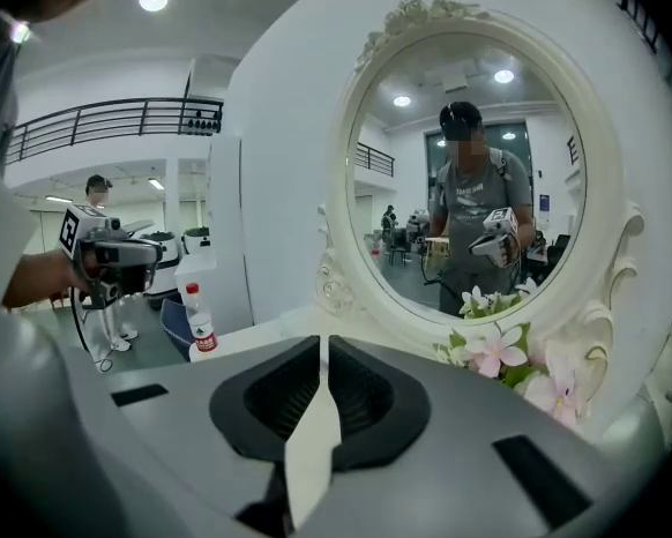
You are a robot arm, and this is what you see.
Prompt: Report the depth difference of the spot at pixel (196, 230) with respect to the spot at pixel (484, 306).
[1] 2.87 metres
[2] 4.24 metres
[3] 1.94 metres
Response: 3

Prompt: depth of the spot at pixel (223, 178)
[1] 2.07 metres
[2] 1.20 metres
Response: 2

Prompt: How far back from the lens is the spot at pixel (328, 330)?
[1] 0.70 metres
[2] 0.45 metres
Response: 2

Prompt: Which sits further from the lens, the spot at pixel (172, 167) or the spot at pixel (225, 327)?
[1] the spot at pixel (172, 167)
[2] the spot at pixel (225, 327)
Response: 1

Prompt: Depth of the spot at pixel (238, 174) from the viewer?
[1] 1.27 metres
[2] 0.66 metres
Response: 1

